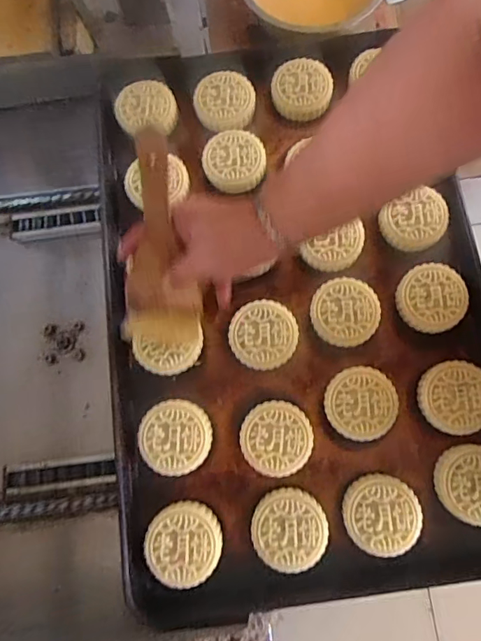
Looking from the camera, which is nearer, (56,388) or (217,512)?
(217,512)

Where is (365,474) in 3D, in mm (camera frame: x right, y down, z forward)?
(129, 157, 497)

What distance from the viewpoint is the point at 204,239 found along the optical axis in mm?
410

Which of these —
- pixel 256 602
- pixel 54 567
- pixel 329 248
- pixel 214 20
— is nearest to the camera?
pixel 256 602

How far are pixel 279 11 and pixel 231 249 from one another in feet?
1.718

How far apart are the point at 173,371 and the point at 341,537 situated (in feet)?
0.777

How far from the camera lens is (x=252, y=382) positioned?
20.29 inches

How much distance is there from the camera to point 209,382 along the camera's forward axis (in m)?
0.519

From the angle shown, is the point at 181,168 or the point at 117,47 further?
the point at 117,47

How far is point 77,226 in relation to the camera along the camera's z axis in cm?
56.4

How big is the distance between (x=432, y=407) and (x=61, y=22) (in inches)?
24.77

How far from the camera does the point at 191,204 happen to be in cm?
41.2

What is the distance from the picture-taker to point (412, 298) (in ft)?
1.625

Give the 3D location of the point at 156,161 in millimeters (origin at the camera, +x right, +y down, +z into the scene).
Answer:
(-66, -128, 373)

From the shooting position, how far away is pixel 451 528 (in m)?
0.467

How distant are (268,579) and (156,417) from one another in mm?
185

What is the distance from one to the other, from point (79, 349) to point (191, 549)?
0.248m

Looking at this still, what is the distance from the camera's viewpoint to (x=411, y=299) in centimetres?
49.6

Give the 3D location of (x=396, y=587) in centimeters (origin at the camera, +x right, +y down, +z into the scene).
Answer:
(14.5, 24.5, 45.2)

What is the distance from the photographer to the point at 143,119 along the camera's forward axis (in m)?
0.556

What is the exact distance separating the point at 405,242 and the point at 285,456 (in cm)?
26.0

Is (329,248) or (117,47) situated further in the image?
(117,47)

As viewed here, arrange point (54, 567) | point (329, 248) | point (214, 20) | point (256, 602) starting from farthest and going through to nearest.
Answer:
point (214, 20)
point (54, 567)
point (329, 248)
point (256, 602)
